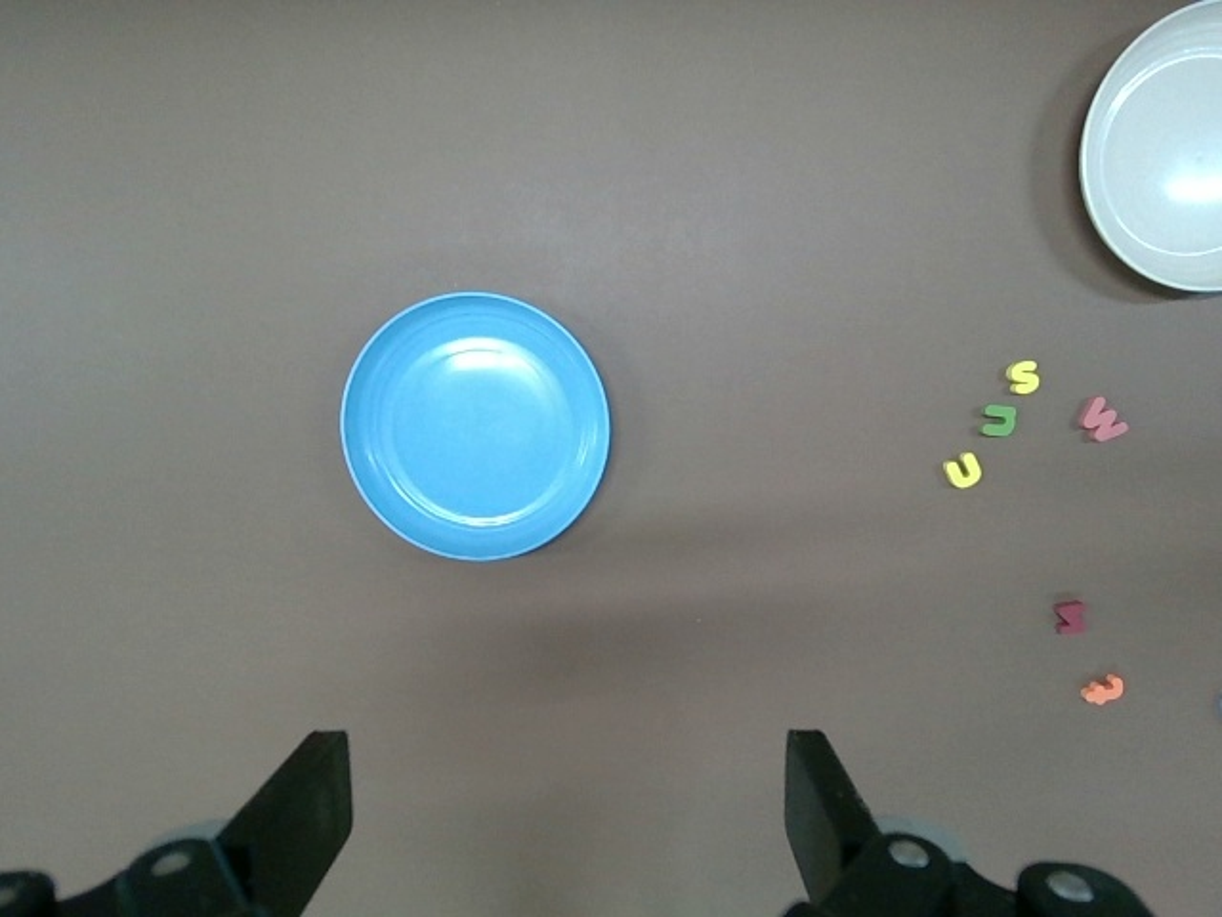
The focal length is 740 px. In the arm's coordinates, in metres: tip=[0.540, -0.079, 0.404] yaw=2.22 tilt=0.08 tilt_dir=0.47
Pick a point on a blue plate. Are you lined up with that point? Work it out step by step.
Blue plate: pixel (474, 425)
Spot straight below the gripper: (610, 460)
Offset right in the image ≈ -0.103 m
Offset up in the image ≈ 0.030 m
Image right, in the arm's axes = (cos(yaw), sin(yaw)) = (cos(2.22), sin(2.22)) = (-0.605, 0.797)
Image up, in the arm's axes = (-sin(yaw), cos(yaw)) = (-0.797, -0.605)
Move = offset right · image right + offset up · image up = -0.103 · (-0.605, 0.797) + 0.030 · (-0.797, -0.605) = (0.038, -0.100) m
Target = tip + move = (0.540, -0.079) + (0.038, -0.100) = (0.578, -0.179) m
Distance to move = √(0.038² + (-0.100)²) = 0.107 m
Lined up (within 0.02 m)? 0.107 ≥ 0.02, so no
